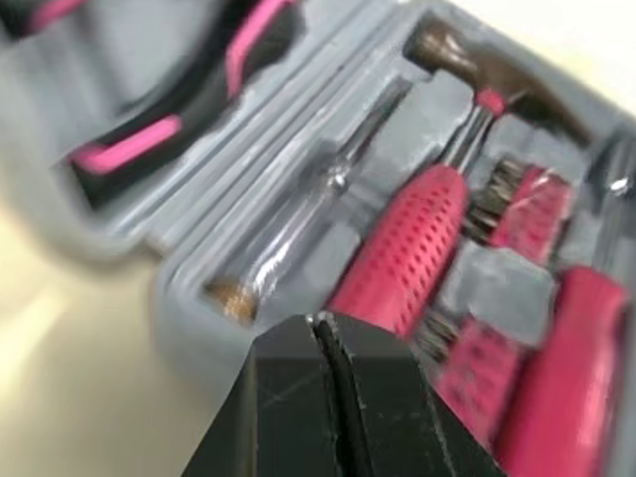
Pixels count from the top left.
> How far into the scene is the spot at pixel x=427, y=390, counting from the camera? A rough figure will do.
7 cm.
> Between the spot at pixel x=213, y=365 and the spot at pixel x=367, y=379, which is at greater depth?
The spot at pixel x=213, y=365.
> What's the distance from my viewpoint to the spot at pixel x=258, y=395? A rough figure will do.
7 cm.
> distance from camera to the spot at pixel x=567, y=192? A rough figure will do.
24 cm.
